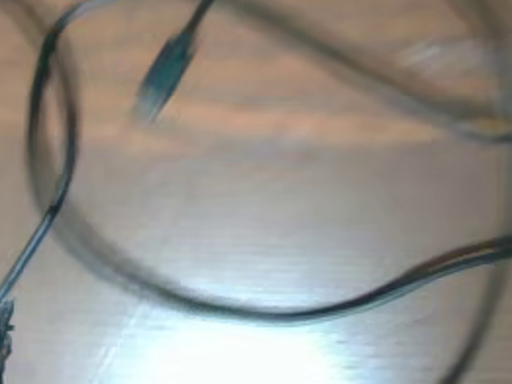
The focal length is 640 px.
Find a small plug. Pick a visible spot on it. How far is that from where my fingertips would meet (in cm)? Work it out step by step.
Where the fingertips would meet: pixel (298, 365), depth ≈ 9.5 cm
Small plug: pixel (169, 67), depth ≈ 31.9 cm
Forward = object depth - fingertip depth = 31.9 - 9.5 = 22.4 cm
Right of the fingertips ≈ -6.5 cm
Down from the fingertips ≈ -6.7 cm
Distance = √(forward² + right² + down²) = √(22.4² + (-6.5)² + (-6.7)²) = 24.3 cm
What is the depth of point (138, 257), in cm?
32.1
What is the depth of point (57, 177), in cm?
32.7
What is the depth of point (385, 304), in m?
0.304
